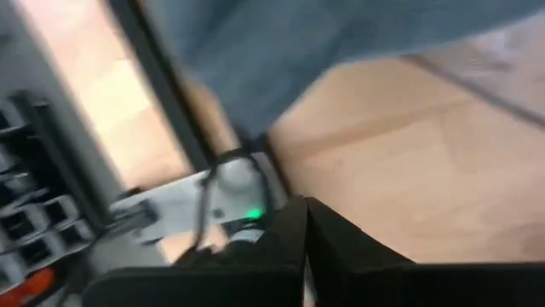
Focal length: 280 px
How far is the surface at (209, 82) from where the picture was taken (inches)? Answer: 8.1
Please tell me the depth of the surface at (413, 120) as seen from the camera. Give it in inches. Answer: 7.7
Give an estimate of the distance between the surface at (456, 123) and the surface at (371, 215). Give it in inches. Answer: 3.8
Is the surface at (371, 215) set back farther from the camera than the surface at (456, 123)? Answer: Yep.
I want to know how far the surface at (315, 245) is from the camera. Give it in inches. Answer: 3.3
